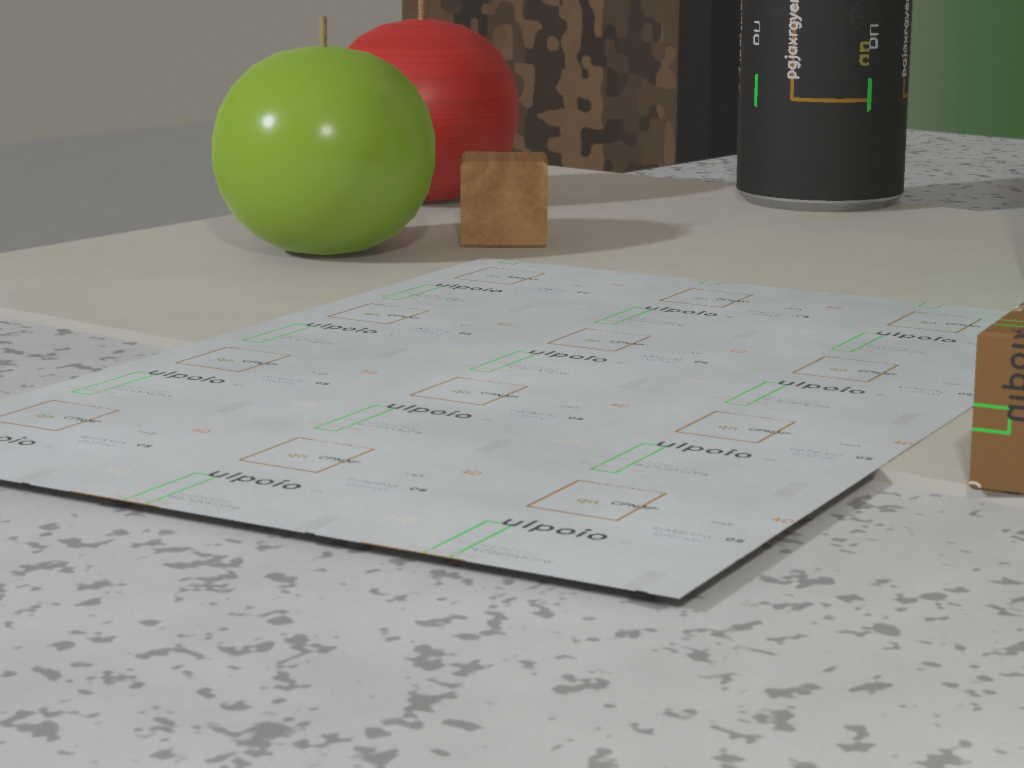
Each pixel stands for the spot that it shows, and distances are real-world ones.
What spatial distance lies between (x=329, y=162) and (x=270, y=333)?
0.351ft

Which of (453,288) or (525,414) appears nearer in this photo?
(525,414)

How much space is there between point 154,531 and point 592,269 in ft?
1.01

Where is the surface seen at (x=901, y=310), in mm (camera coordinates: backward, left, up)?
(-677, -117, 22)

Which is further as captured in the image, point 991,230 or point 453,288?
point 991,230

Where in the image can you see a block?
(504, 199)

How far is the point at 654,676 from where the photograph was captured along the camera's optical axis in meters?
0.38

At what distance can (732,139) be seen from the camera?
2253mm

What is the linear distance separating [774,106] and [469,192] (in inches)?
5.91

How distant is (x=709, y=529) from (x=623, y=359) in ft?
0.52

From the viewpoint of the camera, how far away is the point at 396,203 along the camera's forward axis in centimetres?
74.4

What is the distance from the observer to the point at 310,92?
0.73 meters

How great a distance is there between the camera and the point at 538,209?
2.555ft

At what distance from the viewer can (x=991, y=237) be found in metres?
0.81

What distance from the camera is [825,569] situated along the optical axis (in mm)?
438

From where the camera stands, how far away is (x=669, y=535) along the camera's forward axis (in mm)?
448

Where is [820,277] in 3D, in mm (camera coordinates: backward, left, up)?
(-732, -100, 35)

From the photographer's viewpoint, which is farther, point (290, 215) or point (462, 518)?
point (290, 215)
